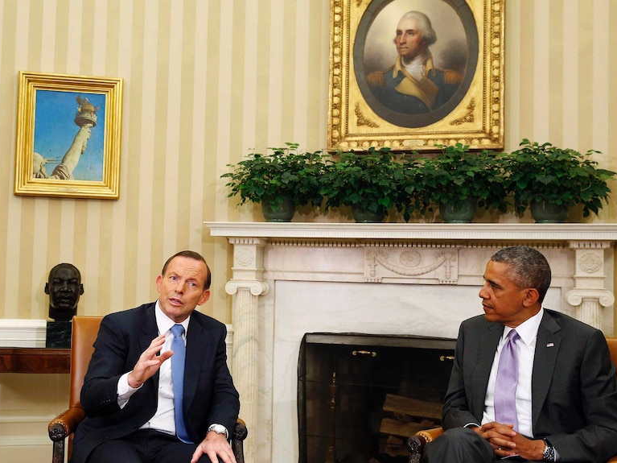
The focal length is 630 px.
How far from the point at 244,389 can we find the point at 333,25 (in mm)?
2657

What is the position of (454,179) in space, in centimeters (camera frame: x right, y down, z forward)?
(90, -32, 390)

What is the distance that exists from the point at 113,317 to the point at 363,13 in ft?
9.53

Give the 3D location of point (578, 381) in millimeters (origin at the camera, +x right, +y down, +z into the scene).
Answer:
(1102, 610, 2548)

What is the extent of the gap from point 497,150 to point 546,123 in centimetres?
37

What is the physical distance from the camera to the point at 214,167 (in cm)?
470

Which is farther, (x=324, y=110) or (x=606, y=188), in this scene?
(x=324, y=110)

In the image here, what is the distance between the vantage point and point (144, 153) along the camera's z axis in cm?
473

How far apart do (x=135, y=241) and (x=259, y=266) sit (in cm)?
99

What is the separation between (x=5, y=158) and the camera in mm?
4677

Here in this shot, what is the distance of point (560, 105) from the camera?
423 centimetres

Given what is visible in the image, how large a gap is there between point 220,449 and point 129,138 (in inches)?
114

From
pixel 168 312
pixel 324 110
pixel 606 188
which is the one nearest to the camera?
pixel 168 312

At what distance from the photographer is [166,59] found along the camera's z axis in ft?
15.6

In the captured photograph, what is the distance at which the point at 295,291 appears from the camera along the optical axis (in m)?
4.50

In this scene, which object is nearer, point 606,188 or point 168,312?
point 168,312

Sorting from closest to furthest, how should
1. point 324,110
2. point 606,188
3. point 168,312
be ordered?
point 168,312, point 606,188, point 324,110

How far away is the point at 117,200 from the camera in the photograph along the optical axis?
4.72 metres

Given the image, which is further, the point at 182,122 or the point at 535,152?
the point at 182,122

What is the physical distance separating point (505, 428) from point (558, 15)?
3.04m

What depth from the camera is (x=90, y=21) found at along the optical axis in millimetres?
4770

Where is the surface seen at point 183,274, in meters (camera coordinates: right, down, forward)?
(-0.54, 0.19, 2.75)

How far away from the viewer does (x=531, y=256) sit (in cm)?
266
